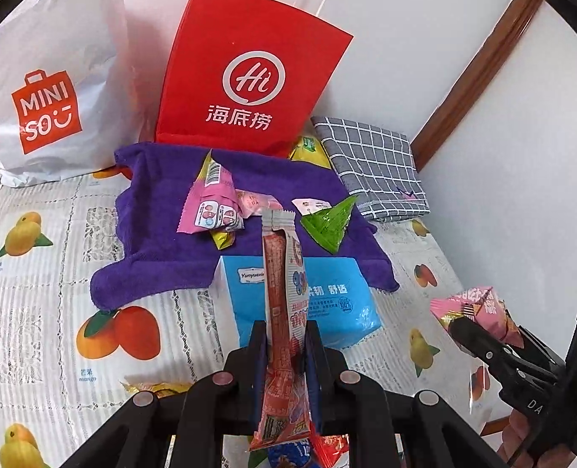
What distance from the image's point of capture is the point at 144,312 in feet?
0.67

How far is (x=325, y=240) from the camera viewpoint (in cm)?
35.0

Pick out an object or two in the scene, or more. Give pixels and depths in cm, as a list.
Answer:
- long red stick sachet (284,290): 9.8 cm

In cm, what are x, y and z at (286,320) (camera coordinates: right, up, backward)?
(-0.1, -3.4, -9.8)

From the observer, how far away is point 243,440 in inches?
6.38

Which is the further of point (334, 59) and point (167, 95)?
point (334, 59)

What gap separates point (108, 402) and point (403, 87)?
0.76 meters

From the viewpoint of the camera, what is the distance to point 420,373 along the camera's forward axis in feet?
0.93

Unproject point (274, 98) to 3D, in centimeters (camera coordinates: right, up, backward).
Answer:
(-1.9, 19.6, -33.6)

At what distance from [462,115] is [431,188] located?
25.4cm

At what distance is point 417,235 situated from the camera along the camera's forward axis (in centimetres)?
54.4

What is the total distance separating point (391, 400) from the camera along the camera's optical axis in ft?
0.21

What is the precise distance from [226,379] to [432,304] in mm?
155

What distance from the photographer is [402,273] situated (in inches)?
16.34

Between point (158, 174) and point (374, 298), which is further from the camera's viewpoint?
point (374, 298)

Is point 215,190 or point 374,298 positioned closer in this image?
point 215,190

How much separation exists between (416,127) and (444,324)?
0.68 metres

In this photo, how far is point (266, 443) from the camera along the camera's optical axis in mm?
93
